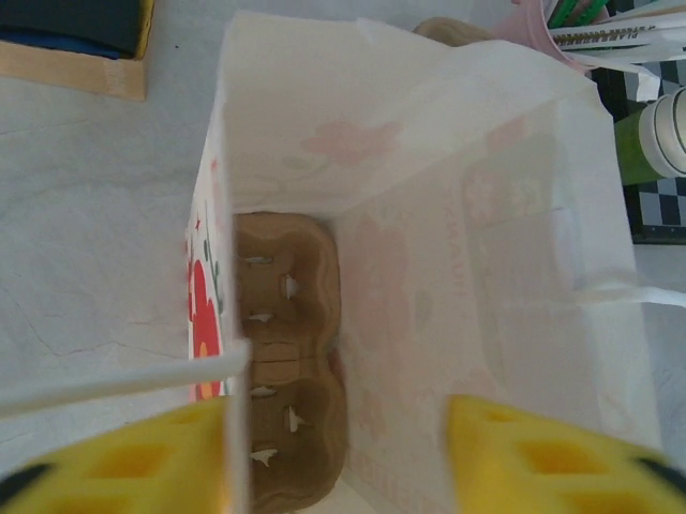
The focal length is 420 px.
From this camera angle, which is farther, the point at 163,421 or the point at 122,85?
the point at 122,85

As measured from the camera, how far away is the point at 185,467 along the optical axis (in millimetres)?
63

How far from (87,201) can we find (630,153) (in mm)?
519

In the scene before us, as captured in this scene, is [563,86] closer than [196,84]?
Yes

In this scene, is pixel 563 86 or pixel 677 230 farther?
pixel 677 230

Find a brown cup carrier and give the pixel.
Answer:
(289, 353)

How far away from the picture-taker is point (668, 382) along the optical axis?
55.3 cm

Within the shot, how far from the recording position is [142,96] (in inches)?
12.76

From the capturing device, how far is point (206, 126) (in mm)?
348

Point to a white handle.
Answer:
(118, 380)

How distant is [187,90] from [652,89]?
0.371 meters

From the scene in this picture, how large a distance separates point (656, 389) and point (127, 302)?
2.075ft

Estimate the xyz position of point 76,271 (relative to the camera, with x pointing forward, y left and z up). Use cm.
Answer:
(29.8, 18.6, -0.9)

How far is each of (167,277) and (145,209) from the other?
0.182ft

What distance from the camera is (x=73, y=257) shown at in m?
0.298

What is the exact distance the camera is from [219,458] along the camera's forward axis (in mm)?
77

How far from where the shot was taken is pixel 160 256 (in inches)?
12.68

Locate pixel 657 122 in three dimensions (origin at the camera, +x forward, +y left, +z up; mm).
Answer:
(416, -320, 136)

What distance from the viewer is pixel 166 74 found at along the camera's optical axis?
34.0cm
